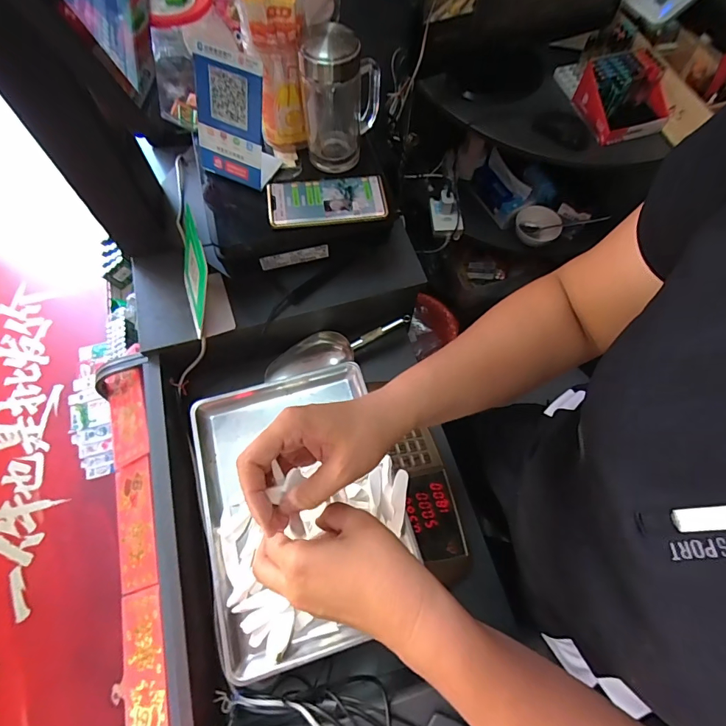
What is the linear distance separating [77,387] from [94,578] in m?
0.706

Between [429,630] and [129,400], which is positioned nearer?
[429,630]

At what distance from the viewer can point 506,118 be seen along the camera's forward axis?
1027 millimetres

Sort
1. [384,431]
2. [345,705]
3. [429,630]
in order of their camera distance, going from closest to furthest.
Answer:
[429,630] → [384,431] → [345,705]

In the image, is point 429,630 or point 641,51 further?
point 641,51

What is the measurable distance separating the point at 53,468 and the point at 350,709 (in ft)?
4.944

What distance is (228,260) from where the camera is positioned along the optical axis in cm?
59.2

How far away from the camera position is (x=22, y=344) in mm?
1680

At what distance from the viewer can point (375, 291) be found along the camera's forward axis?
0.699 meters

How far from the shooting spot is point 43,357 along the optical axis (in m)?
1.672

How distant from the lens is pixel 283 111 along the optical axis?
22.81 inches

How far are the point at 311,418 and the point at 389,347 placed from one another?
0.502 m

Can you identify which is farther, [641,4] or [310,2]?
[641,4]

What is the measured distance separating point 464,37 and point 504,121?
230 mm

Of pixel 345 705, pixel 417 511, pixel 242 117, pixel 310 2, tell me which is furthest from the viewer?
pixel 310 2

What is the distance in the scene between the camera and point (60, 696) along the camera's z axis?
3.943 ft

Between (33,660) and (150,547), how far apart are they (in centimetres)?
113.9

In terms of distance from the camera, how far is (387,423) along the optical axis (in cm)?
32.8

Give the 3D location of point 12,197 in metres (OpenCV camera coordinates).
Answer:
(-1.418, -0.670, 1.673)

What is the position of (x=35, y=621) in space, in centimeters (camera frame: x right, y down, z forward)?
(-102.2, 80.8, 129.0)

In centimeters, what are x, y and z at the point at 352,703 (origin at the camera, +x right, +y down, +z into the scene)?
(-1.2, 39.0, 47.4)

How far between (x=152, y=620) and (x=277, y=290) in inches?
19.82

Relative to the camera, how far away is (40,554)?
1.372 meters
